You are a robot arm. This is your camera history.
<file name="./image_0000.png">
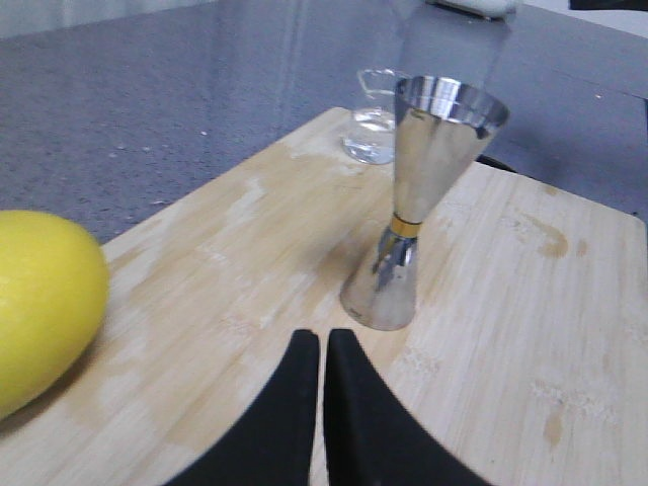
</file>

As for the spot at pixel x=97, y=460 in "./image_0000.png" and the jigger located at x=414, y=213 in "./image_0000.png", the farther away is the jigger located at x=414, y=213 in "./image_0000.png".
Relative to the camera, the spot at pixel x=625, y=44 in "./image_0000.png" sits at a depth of 108 centimeters.
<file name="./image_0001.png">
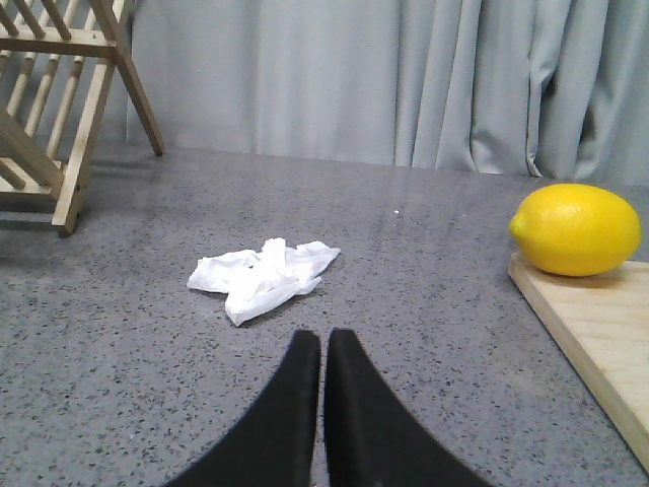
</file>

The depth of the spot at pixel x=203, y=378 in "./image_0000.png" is 21 centimeters.
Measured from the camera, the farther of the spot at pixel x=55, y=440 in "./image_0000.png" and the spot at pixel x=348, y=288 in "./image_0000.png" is the spot at pixel x=348, y=288 in "./image_0000.png".
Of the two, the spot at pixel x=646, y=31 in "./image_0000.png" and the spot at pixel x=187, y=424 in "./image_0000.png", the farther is the spot at pixel x=646, y=31 in "./image_0000.png".
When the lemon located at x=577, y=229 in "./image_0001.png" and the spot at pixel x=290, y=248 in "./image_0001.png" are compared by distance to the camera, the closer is the lemon located at x=577, y=229 in "./image_0001.png".
